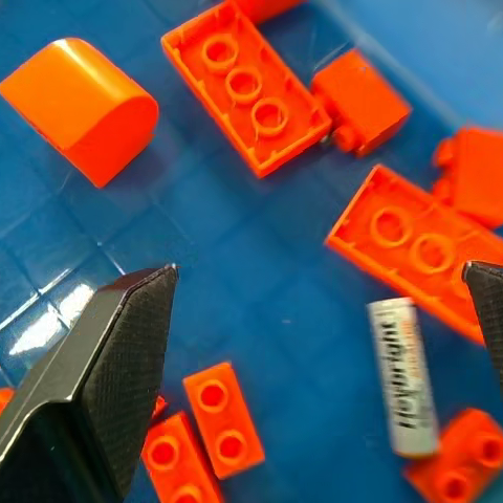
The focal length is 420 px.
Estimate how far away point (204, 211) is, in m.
0.14
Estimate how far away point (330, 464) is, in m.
0.13
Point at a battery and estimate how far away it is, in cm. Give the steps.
Location: (405, 390)
Edges: (390, 298), (419, 458)
Apparent size = √((419 - 390)² + (458 - 298)²) = 163 px
Physical size ≈ 4.6 cm
Depth = focal length · physical size / apparent size = 420 · 4.6 / 163 = 11.9 cm
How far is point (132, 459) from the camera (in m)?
0.07
